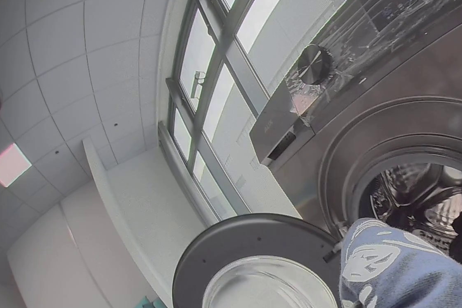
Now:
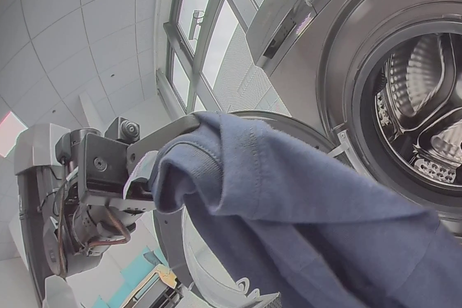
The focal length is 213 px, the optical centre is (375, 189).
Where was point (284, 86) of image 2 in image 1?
[289, 185]
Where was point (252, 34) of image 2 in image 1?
[257, 138]
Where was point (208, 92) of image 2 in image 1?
[208, 148]
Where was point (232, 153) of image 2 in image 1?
moved
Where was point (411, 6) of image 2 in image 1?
[398, 136]
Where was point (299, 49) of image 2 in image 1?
[301, 160]
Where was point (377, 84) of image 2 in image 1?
[372, 189]
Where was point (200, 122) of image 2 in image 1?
moved
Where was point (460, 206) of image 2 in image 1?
hidden
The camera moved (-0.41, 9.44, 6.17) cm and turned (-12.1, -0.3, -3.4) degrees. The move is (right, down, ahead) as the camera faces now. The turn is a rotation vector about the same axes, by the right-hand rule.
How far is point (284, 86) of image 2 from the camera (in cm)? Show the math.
In image 1: (289, 185)
Lens distortion: too large to triangulate
Depth by eye ≈ 39.7 cm
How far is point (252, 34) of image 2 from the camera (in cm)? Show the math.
In image 1: (257, 138)
Lens distortion: too large to triangulate
Depth by eye ≈ 34.4 cm
